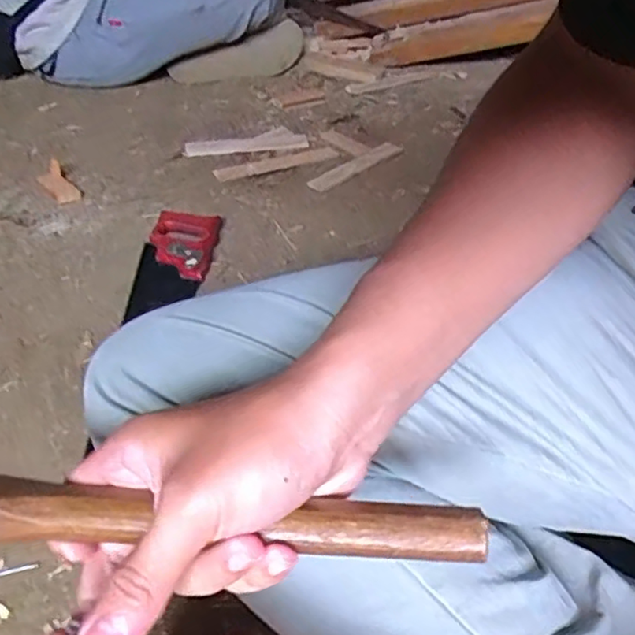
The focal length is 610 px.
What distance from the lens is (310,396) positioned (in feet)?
0.78

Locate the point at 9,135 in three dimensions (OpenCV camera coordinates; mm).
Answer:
(-539, -319, 1070)

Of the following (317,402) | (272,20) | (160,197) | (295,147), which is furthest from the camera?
(272,20)

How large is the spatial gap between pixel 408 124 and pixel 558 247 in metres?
0.89

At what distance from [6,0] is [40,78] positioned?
0.16m

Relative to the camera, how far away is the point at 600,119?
0.999 feet

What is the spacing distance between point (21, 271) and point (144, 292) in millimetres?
183

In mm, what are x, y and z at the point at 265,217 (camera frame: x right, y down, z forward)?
(-76, -146, 890)

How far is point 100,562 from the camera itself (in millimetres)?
249

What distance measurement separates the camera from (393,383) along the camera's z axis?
258 millimetres

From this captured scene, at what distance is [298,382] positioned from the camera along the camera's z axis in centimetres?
24.0

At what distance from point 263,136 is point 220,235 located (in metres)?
0.33

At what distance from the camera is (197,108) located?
1188mm

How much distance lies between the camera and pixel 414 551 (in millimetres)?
232

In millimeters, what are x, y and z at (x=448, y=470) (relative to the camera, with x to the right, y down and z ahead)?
(77, 90, 359)

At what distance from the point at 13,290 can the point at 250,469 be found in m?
0.66

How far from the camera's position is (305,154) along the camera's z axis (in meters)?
1.03

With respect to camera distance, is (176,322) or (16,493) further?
(176,322)

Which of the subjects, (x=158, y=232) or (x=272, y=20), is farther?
(x=272, y=20)

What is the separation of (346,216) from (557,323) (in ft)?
1.78

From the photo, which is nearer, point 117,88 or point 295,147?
point 295,147

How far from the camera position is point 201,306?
38.2cm

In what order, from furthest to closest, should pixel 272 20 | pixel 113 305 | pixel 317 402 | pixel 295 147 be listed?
pixel 272 20 > pixel 295 147 > pixel 113 305 > pixel 317 402
